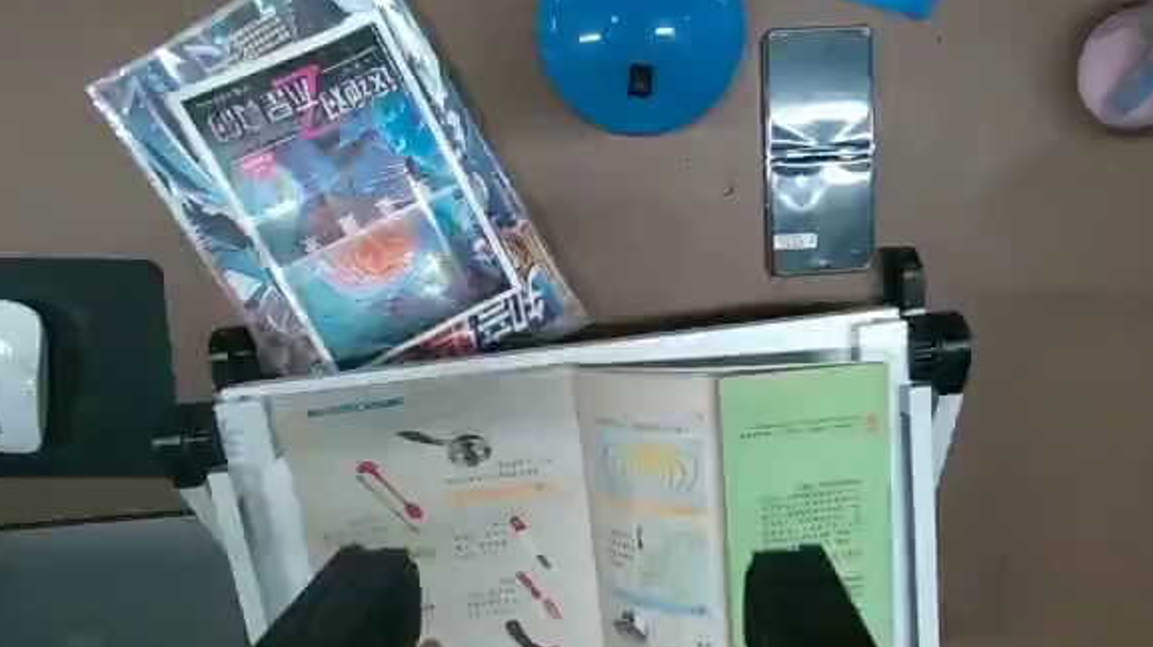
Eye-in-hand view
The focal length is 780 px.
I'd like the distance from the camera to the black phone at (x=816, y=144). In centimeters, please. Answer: 53.3 centimeters.
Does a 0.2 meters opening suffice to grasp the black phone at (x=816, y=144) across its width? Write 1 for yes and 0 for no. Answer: 1
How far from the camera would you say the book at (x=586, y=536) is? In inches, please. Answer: 17.9 inches.
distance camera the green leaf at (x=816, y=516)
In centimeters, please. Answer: 39.9 centimeters.
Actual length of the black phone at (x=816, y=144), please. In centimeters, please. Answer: 17.0 centimeters.
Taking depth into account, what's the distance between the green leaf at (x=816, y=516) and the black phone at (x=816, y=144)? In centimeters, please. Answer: 26.3 centimeters.
